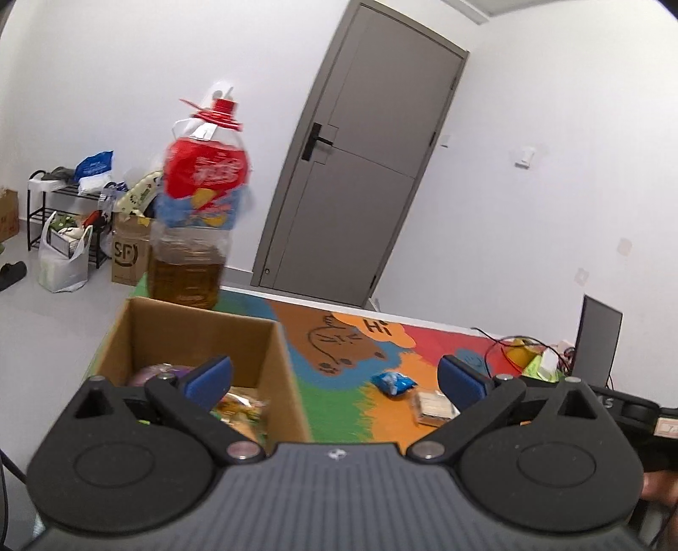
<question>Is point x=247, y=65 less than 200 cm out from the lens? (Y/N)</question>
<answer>Y</answer>
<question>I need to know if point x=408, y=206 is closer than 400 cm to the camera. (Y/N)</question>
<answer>Y</answer>
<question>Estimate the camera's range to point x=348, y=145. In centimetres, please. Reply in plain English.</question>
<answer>Somewhere near 175.2 cm.</answer>
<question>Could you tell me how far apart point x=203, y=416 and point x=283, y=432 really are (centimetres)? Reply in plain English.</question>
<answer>Approximately 17.4 cm.</answer>
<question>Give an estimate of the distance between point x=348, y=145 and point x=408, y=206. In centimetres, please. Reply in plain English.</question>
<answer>Roughly 57.7 cm in a straight line.</answer>
